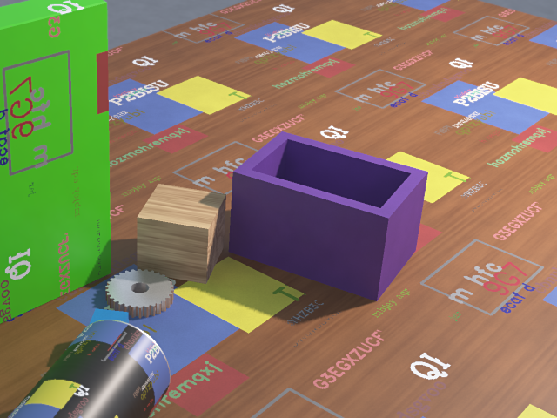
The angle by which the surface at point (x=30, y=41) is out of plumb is 0°.
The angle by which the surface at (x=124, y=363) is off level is 30°.
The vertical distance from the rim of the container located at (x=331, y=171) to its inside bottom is 5 centimetres.
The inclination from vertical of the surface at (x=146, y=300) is 89°.
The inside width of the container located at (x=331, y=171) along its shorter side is 5 centimetres.
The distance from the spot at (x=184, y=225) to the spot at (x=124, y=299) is 6 centimetres.
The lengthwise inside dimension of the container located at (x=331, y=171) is 9 centimetres.
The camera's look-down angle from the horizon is 30°.
